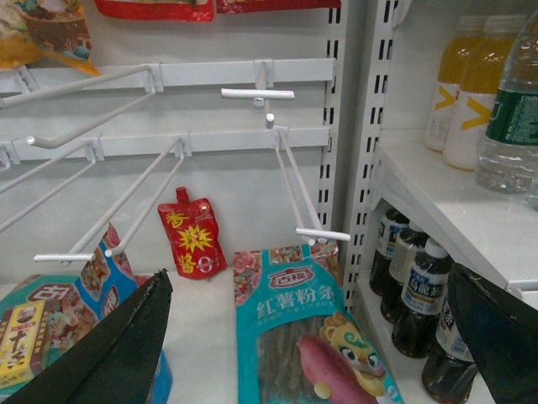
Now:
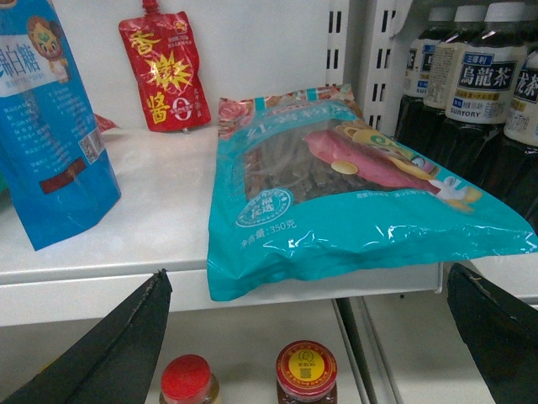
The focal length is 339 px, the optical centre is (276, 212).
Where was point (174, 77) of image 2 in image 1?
[199, 242]
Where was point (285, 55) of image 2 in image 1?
[285, 220]
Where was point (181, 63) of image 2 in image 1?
[204, 231]
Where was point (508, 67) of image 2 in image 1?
[439, 287]
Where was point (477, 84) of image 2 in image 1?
[420, 292]
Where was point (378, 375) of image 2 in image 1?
out of view
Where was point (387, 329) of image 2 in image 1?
out of view
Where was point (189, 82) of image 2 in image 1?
[211, 245]
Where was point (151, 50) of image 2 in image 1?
[182, 223]
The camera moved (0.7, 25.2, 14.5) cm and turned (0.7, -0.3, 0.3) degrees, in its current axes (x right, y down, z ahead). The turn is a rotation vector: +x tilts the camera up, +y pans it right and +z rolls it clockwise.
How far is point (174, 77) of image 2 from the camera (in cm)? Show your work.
Same point in image 1: (199, 242)
Lens distortion: small
Without the rotation = (199, 242) rotated by (-0.7, 0.3, -0.3) degrees = (201, 247)
Disparity in y = 247 - 77 = 170 px
Pixels from centre = 247 - 212 = 35 px
Depth = (focal length * move down - pixels from centre * move ahead) / disparity = (339 * 25.2 - 35 * 14.5) / 170 = (8542.8 - 507.5) / 170 = 8035.3 / 170 = 47.3 cm
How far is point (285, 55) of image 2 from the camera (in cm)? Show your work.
Same point in image 1: (285, 220)
Lens distortion: small
Without the rotation = (285, 220) rotated by (-0.7, 0.3, -0.3) degrees = (287, 224)
Disparity in y = 224 - 55 = 169 px
Pixels from centre = 224 - 212 = 12 px
Depth = (focal length * move down - pixels from centre * move ahead) / disparity = (339 * 25.2 - 12 * 14.5) / 169 = (8542.8 - 174) / 169 = 8368.8 / 169 = 49.5 cm
